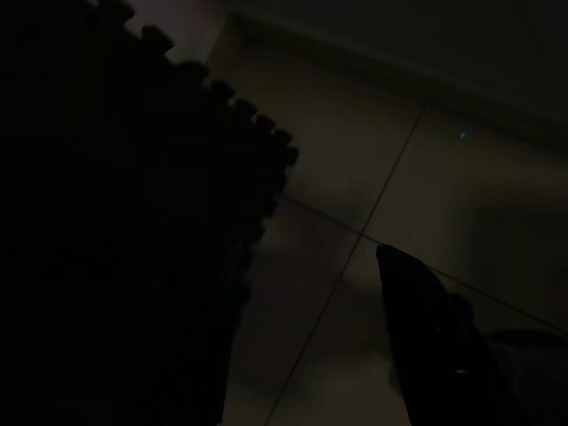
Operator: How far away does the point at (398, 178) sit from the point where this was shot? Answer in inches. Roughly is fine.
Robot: 25 inches
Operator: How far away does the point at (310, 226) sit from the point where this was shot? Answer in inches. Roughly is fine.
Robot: 26 inches
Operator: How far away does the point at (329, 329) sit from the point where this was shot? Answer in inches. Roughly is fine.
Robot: 25 inches
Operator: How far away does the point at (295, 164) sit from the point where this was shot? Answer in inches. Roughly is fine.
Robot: 27 inches
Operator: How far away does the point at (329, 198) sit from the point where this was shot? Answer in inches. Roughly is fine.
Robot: 26 inches
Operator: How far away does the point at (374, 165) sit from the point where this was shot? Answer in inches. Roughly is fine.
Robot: 26 inches
